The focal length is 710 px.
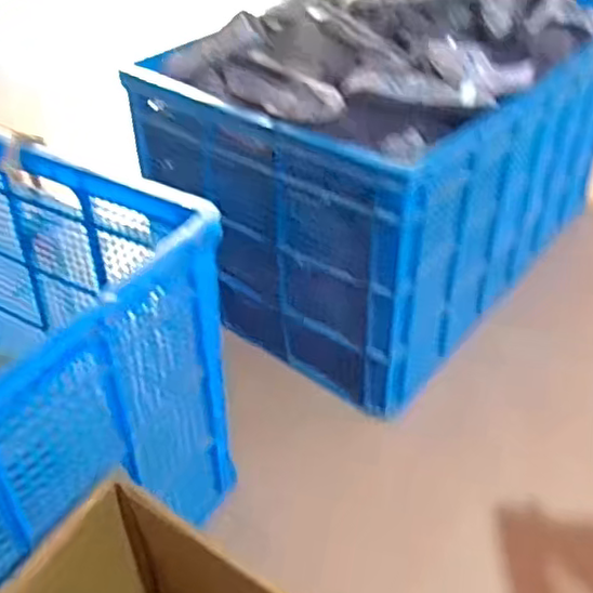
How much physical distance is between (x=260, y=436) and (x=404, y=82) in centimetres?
66.4

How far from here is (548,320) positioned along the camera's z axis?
1475 mm

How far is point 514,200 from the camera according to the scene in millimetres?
1388

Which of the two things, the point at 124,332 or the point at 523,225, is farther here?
the point at 523,225

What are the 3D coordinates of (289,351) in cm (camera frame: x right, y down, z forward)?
(-1.2, 10.2, 138.2)

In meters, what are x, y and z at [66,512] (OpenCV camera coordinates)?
(-0.263, 0.244, 0.845)

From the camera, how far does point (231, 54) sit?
118.8 centimetres

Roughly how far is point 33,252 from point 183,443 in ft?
1.397

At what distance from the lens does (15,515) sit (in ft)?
2.552

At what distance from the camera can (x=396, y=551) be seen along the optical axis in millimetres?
1180

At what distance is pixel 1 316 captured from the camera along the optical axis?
4.556ft

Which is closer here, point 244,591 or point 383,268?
point 244,591

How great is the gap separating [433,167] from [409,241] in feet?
0.393

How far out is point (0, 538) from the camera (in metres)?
0.775

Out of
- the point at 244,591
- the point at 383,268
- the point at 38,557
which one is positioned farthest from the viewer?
the point at 383,268

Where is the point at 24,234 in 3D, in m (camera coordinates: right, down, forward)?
(-0.443, -0.103, 1.159)

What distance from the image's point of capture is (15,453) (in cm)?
74.7

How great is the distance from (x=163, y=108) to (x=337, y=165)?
1.333 feet

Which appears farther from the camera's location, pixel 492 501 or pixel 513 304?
pixel 513 304

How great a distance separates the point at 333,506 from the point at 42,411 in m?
0.627

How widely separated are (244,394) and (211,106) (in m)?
0.516

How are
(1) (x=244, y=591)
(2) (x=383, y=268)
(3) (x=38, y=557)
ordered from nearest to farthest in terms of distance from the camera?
1. (3) (x=38, y=557)
2. (1) (x=244, y=591)
3. (2) (x=383, y=268)

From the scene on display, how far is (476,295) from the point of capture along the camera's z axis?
1.449 m
